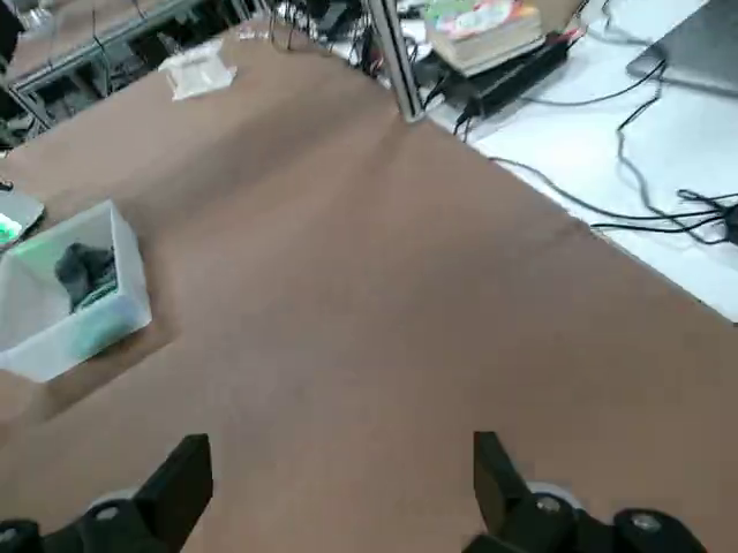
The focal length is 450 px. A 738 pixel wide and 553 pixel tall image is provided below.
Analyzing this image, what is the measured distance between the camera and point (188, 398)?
682 millimetres

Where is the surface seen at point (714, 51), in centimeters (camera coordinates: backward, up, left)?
(-78.4, 40.1, -60.6)

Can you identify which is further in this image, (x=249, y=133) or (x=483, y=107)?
(x=249, y=133)

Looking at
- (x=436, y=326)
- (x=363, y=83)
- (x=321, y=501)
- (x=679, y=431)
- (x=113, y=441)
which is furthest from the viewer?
(x=363, y=83)

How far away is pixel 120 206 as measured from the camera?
1.137 m

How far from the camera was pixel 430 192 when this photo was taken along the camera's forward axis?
795 mm

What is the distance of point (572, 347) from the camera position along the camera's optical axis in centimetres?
54.3

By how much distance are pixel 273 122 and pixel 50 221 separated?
676mm

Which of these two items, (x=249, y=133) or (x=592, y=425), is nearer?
(x=592, y=425)

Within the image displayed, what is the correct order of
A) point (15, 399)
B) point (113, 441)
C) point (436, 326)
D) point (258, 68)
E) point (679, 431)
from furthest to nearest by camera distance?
point (258, 68), point (15, 399), point (113, 441), point (436, 326), point (679, 431)

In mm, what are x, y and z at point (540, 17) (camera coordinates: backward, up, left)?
(-843, 497, -323)

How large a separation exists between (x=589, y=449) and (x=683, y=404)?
0.358ft

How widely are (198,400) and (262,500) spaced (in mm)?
199

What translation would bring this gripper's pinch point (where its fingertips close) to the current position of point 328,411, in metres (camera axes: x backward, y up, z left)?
(-0.438, -0.124, 0.048)

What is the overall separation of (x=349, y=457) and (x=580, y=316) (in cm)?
33.9

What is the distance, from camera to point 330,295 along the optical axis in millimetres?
721

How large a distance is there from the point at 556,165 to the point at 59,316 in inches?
39.64

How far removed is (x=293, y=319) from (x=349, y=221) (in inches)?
8.50

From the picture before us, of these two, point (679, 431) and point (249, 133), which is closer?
point (679, 431)

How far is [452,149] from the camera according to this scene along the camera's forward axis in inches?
33.57

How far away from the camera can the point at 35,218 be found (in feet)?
3.855

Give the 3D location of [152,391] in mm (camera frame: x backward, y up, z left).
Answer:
(-713, -182, 350)

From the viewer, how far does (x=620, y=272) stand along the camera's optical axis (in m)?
0.584

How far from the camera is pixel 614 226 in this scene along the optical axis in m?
0.637

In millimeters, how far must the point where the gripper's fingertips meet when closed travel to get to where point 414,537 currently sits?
389

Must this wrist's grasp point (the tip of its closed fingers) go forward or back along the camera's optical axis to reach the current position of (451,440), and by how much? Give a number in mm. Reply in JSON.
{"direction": "forward", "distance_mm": 365}

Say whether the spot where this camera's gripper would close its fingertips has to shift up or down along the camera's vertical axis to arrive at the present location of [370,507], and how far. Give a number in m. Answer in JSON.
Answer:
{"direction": "down", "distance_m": 0.205}
